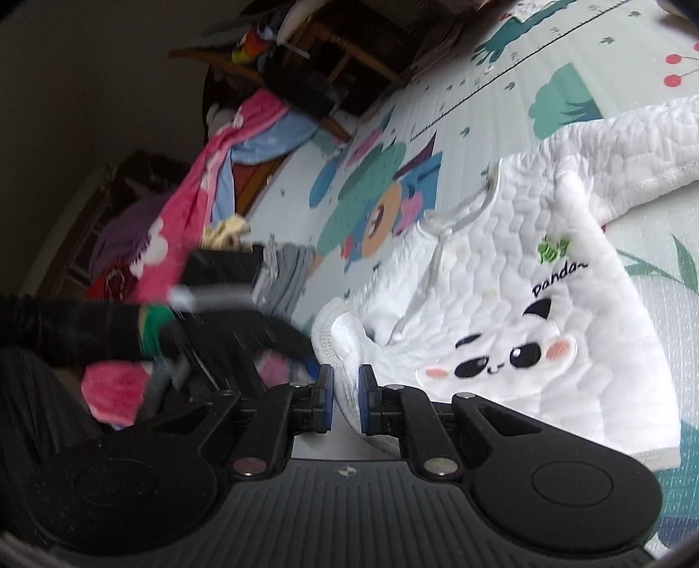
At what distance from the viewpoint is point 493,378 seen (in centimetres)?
17.2

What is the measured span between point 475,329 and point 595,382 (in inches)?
3.80

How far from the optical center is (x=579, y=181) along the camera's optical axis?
0.208 m

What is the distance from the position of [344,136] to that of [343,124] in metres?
0.076

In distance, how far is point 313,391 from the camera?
10.1 centimetres

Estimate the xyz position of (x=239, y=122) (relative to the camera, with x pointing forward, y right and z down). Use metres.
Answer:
(0.992, -0.372, -0.607)

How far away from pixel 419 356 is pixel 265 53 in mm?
1201

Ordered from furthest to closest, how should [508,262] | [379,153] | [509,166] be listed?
[379,153], [509,166], [508,262]

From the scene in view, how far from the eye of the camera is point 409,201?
49.6 centimetres

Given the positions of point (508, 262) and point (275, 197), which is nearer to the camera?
point (508, 262)

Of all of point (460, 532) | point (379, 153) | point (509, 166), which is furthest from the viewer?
point (379, 153)

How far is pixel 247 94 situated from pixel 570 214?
145.1 cm

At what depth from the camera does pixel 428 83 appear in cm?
72.5

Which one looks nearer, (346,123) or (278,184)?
(278,184)

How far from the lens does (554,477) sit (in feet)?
0.148

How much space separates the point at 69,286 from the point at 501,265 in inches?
155.50

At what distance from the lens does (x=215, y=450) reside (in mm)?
61

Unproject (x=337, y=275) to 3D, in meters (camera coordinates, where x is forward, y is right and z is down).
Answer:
(0.606, -0.013, -0.033)

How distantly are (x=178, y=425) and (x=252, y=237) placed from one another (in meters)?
0.950

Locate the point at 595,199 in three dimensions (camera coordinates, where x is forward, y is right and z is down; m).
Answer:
(0.193, 0.201, -0.075)

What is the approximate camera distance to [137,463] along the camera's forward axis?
48 mm

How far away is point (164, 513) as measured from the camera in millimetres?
38

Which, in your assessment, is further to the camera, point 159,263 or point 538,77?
point 159,263
